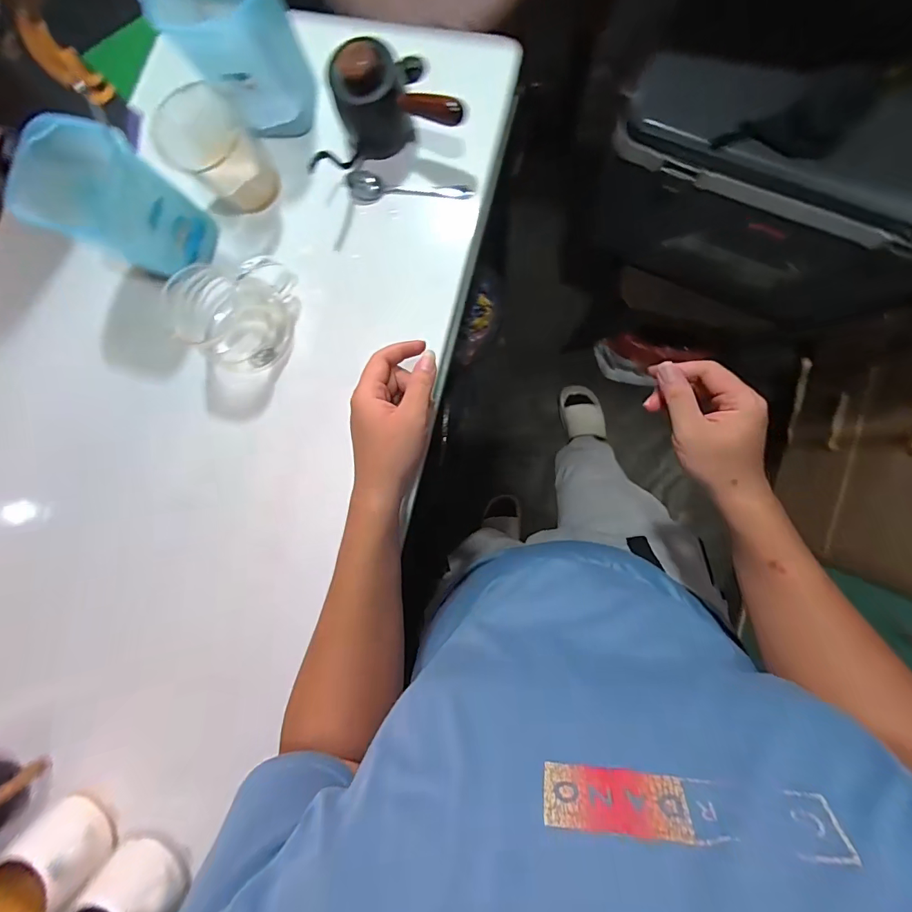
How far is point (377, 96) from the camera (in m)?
0.409
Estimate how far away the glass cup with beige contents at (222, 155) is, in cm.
47.2
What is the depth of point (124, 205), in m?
0.404
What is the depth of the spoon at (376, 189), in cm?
48.1
